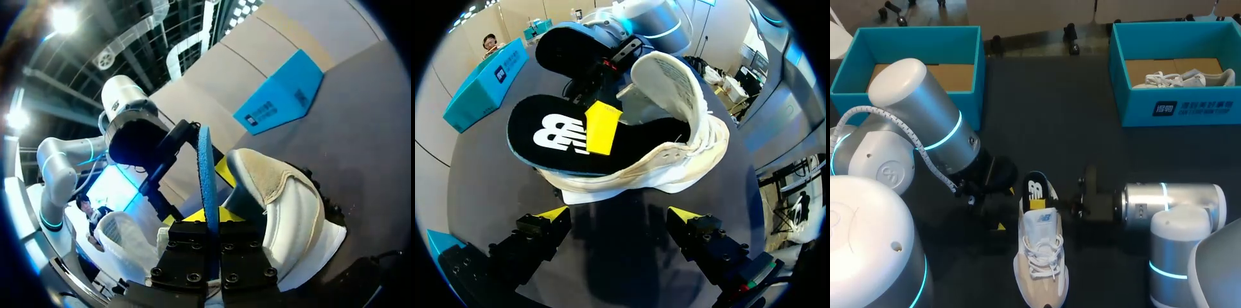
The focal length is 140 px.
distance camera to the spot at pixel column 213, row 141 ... 1663 mm.
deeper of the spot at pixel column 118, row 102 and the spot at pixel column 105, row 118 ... The spot at pixel column 105, row 118.
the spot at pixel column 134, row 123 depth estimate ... 124 mm.
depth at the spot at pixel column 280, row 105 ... 346 mm.
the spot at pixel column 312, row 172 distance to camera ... 161 mm.
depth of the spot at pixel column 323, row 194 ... 120 mm.
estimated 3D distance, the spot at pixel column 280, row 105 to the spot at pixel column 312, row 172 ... 259 mm.
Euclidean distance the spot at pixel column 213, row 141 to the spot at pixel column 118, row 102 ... 1495 mm.
